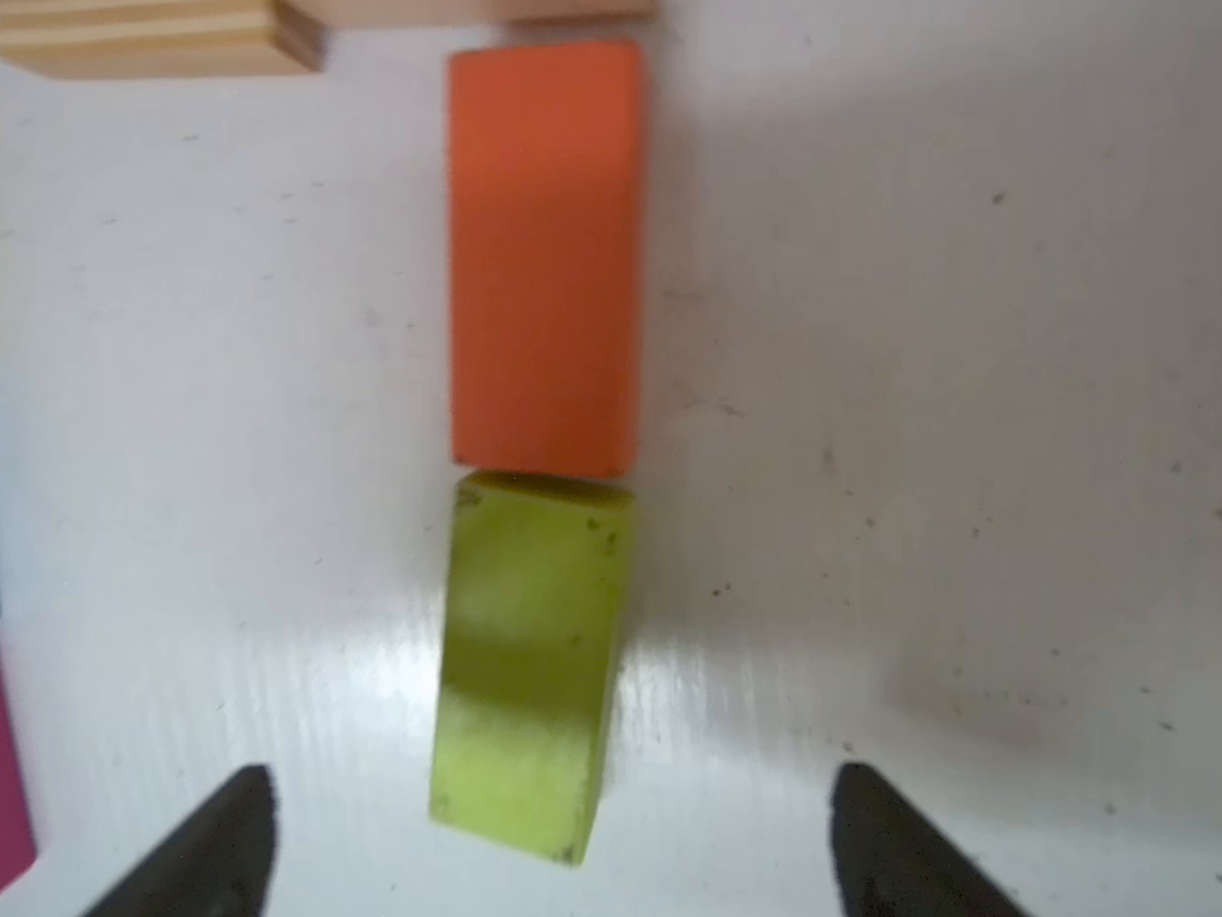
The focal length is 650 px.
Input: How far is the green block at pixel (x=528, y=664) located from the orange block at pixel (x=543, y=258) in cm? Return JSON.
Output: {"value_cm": 6.5}
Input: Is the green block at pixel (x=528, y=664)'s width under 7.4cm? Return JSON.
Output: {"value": true}
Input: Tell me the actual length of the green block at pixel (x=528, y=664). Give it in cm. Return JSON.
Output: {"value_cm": 6.4}
